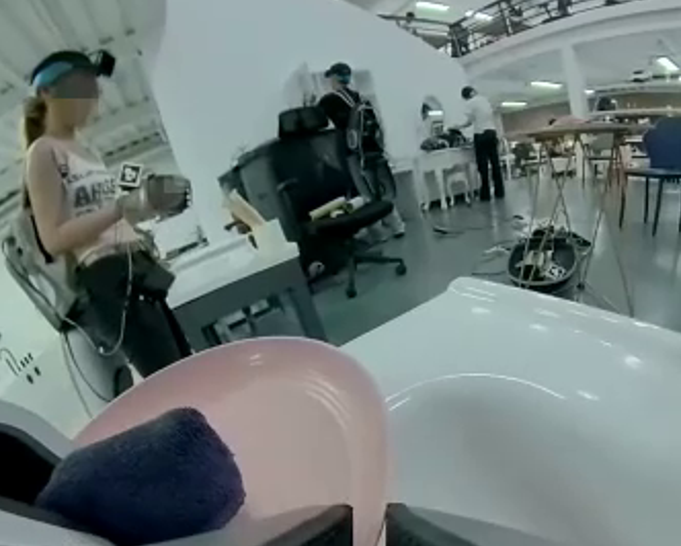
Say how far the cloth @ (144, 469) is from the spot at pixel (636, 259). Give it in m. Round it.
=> 2.12m
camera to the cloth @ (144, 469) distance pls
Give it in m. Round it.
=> 0.10m
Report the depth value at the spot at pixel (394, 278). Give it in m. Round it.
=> 1.93m
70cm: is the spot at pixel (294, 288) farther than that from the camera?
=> yep
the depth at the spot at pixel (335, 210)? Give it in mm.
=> 1904mm
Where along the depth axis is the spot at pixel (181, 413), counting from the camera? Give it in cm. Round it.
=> 13cm
